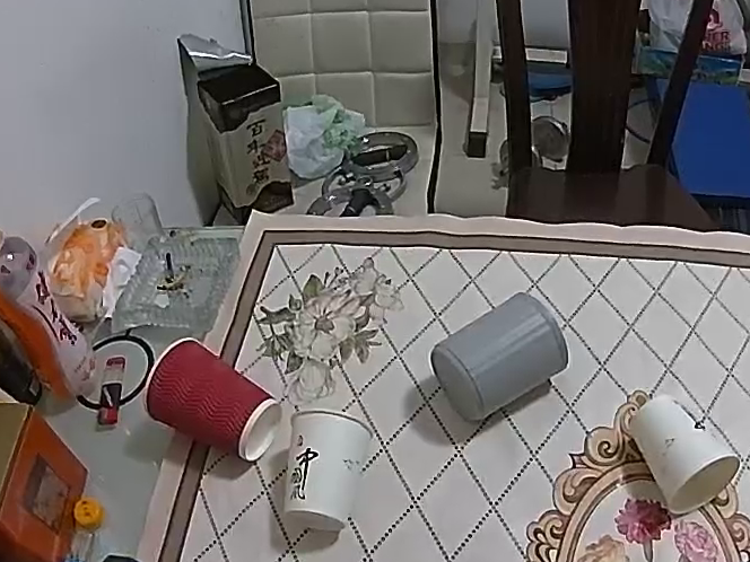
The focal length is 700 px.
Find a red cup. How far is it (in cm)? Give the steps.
Position in the image: (197, 394)
Opposite edges: (196, 439), (232, 367)
Apparent size = √((232 − 196)² + (439 − 367)²) = 80 px
Physical size ≈ 7.2 cm
Depth = focal length × physical size ÷ apparent size = 700 × 7.2 ÷ 80 = 63.0 cm
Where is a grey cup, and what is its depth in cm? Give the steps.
Position in the image: (511, 349)
Opposite edges: (445, 391), (558, 321)
Apparent size = √((558 − 445)² + (391 − 321)²) = 133 px
Physical size ≈ 11.8 cm
Depth = focal length × physical size ÷ apparent size = 700 × 11.8 ÷ 133 = 62.1 cm
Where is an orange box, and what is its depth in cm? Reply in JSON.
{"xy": [9, 486], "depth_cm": 48.5}
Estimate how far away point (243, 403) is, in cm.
58.7
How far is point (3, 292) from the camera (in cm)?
53.8
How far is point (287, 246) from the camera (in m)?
0.79
